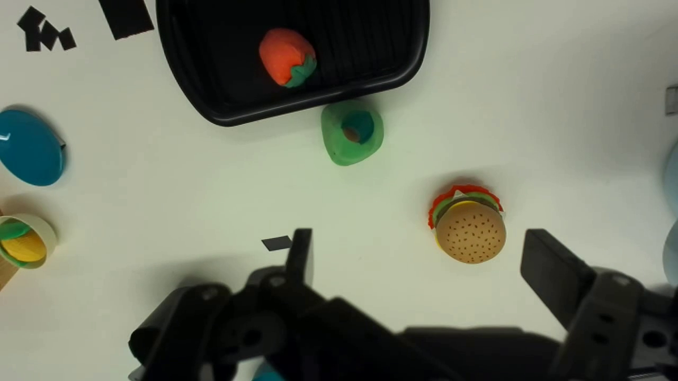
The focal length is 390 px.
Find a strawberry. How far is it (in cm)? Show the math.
Location: (283, 53)
Opposite edges: (264, 34), (307, 77)
Apparent size = sqrt((307 - 264)^2 + (77 - 34)^2) = 61 px
True size: about 5.3 cm
Depth = focal length * true size / apparent size = 390 * 5.3 / 61 = 33.9 cm
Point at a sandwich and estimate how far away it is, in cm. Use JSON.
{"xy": [470, 230], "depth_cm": 36.9}
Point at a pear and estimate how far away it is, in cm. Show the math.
Location: (341, 146)
Opposite edges: (323, 139), (383, 124)
Apparent size = sqrt((383 - 323)^2 + (139 - 124)^2) = 62 px
True size: about 5.8 cm
Depth = focal length * true size / apparent size = 390 * 5.8 / 62 = 36.5 cm
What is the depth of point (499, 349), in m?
0.090
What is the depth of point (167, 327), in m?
0.096
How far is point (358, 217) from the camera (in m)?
0.460
